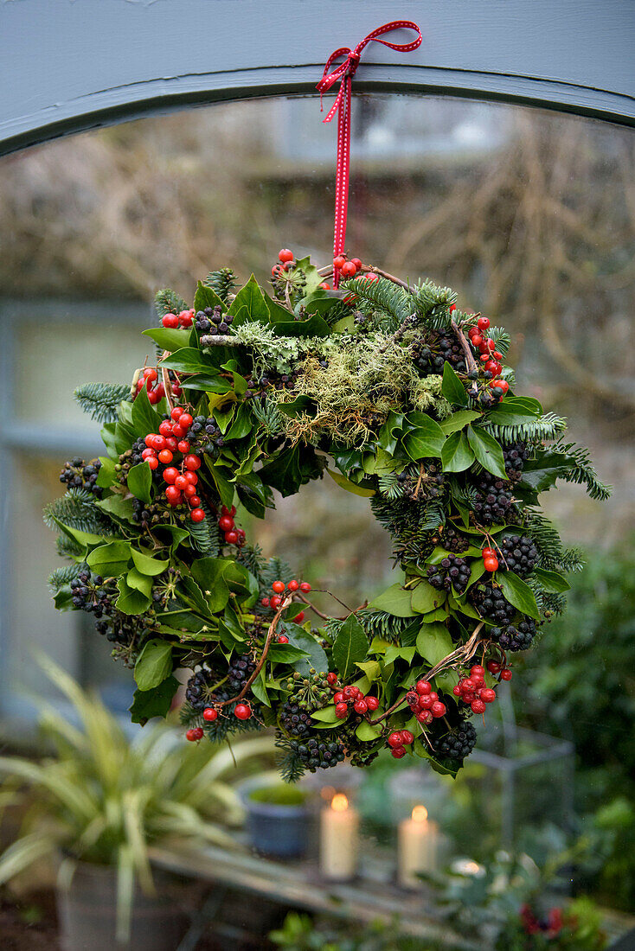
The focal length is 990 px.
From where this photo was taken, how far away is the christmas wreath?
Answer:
Judging by eye, the christmas wreath is 33.2 inches from the camera.
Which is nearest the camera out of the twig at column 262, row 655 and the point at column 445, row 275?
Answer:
Weighing the twig at column 262, row 655 against the point at column 445, row 275 for camera distance, the nearer is the twig at column 262, row 655.
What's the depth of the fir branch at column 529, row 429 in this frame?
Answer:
Looking through the camera, the fir branch at column 529, row 429 is about 31.9 inches away.
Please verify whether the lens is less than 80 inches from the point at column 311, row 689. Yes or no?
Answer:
yes
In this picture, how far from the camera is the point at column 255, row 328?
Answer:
In camera coordinates, the point at column 255, row 328 has a depth of 33.1 inches.
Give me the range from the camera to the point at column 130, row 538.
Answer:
The photo places the point at column 130, row 538 at a depth of 34.4 inches.
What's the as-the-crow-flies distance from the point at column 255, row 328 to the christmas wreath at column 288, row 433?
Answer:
The Euclidean distance from the point at column 255, row 328 to the christmas wreath at column 288, row 433 measures 3.7 inches.
